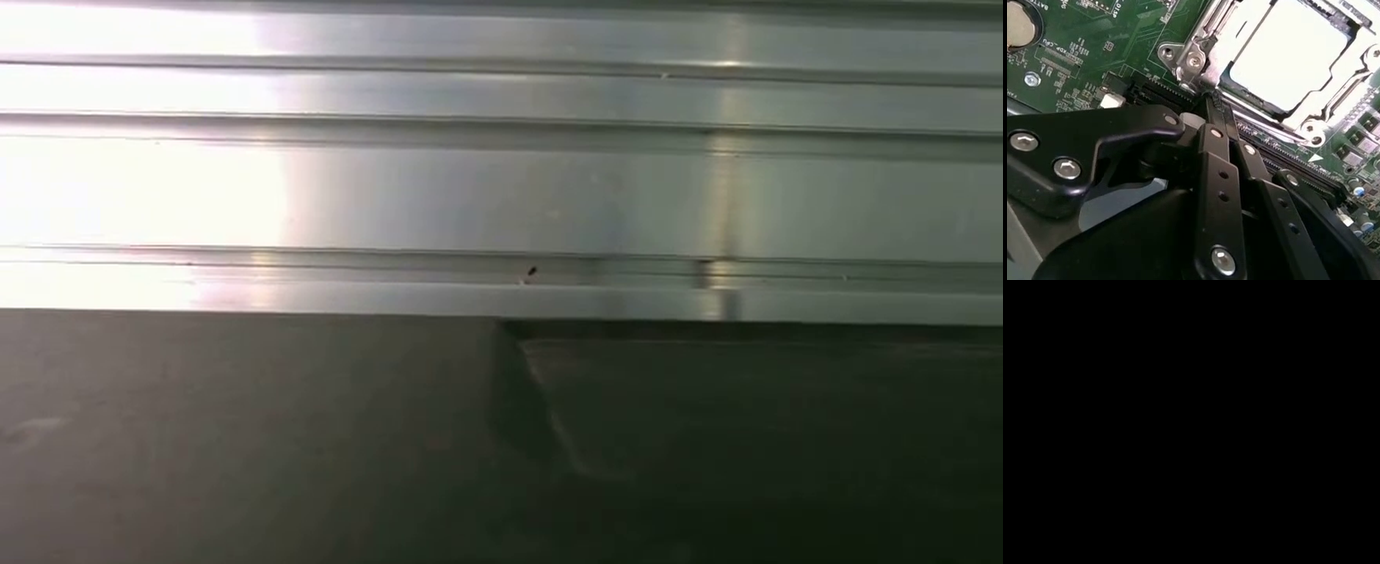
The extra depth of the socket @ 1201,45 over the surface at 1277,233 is 6 cm.
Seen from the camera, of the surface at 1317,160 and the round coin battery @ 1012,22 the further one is the surface at 1317,160.
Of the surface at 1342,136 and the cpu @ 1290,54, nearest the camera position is the cpu @ 1290,54.
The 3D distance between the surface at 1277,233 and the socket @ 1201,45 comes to 9 cm.
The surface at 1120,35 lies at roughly 14 cm from the camera.
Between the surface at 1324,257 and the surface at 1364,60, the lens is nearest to the surface at 1324,257.
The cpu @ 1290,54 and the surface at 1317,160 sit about 7 cm from each other.
